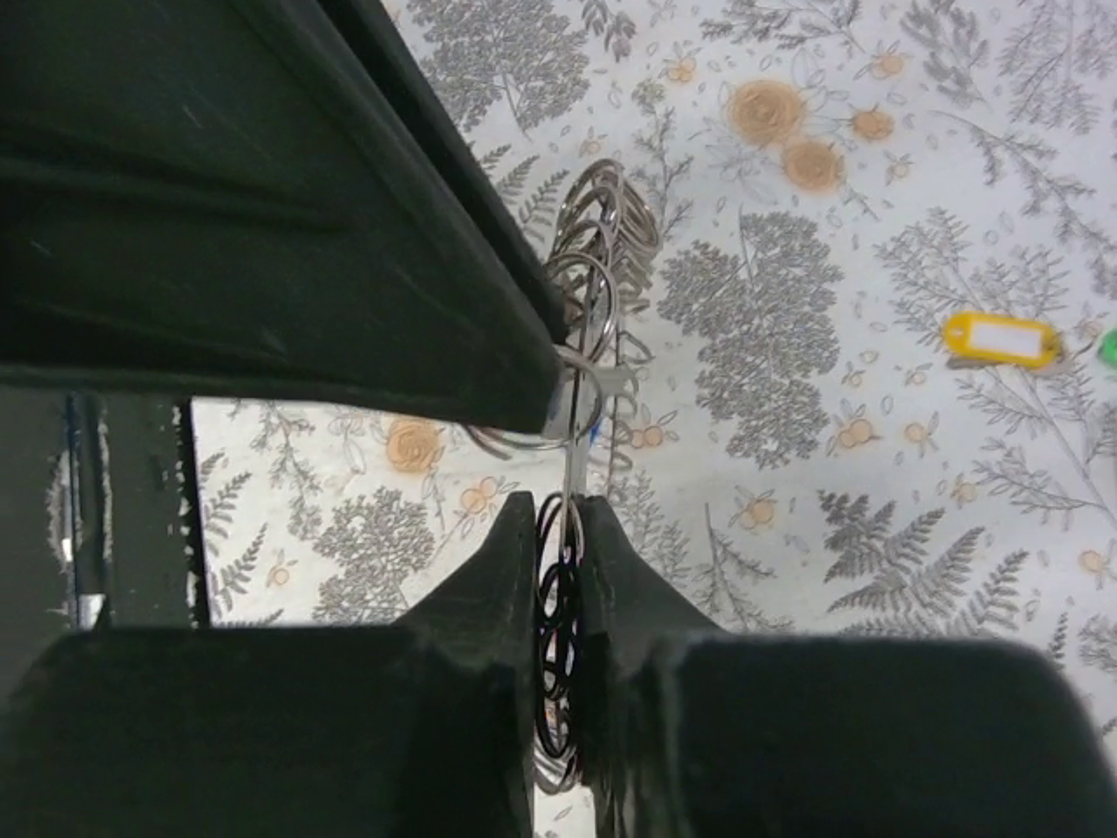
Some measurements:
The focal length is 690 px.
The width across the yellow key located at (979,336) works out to 22 mm.
